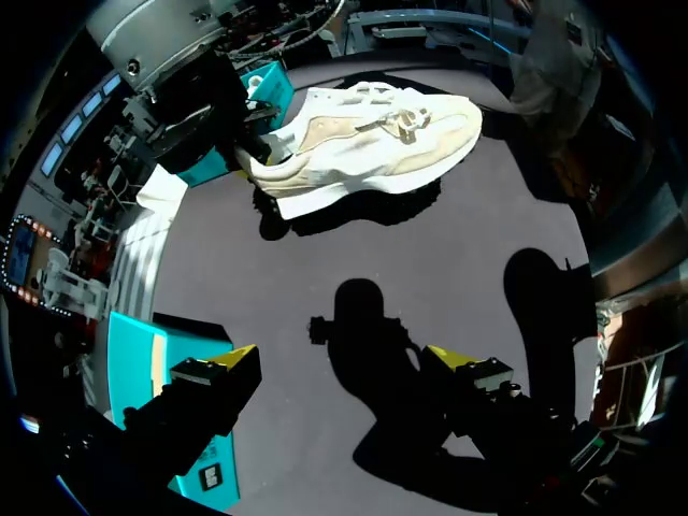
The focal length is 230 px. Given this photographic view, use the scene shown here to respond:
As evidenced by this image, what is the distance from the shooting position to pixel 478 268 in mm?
283

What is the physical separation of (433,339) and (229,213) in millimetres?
466

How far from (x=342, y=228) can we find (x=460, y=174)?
231 mm

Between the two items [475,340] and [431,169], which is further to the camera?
[475,340]

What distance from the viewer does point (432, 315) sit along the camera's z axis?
282 mm

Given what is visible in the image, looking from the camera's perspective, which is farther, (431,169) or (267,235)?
(267,235)

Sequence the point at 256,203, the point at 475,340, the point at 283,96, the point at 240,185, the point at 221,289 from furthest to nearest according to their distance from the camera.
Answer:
1. the point at 283,96
2. the point at 240,185
3. the point at 256,203
4. the point at 221,289
5. the point at 475,340

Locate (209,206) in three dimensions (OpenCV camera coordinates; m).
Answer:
(-0.334, -0.141, 0.492)

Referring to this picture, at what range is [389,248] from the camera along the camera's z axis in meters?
0.330

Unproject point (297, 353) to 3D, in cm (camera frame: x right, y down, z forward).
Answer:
(-6.6, 13.3, 31.4)

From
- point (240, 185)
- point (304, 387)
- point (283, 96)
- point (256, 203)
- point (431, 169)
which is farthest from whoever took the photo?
point (283, 96)

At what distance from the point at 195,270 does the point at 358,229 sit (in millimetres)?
368

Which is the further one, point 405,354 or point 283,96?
point 283,96

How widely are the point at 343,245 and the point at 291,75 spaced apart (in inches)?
32.77

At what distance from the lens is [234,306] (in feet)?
1.215

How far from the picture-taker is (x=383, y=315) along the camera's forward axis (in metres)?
0.301

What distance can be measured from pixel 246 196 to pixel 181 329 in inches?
13.05

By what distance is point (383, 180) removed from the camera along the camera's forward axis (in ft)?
0.757

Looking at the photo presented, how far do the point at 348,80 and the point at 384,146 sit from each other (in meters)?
0.572

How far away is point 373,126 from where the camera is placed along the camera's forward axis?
0.194 m

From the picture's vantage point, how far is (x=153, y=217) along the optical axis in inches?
83.54

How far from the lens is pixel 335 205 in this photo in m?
0.383

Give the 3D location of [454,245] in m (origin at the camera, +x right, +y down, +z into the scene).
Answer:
(0.165, -0.026, 0.305)
